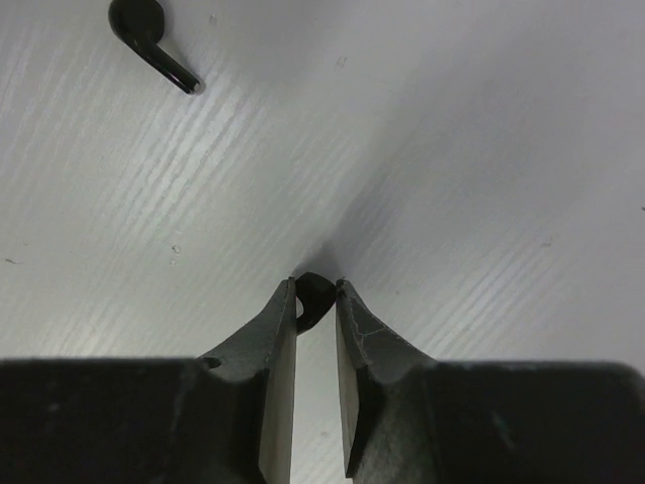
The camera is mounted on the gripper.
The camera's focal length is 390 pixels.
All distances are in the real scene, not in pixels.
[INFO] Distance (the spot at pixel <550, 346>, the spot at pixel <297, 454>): 120 mm
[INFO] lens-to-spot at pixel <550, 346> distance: 160 mm
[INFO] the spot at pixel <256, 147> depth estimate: 137 mm
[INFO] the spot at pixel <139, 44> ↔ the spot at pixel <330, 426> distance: 164 mm
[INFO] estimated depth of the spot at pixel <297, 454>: 181 mm
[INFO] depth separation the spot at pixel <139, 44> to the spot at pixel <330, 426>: 58 mm
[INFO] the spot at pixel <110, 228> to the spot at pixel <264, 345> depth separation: 62 mm
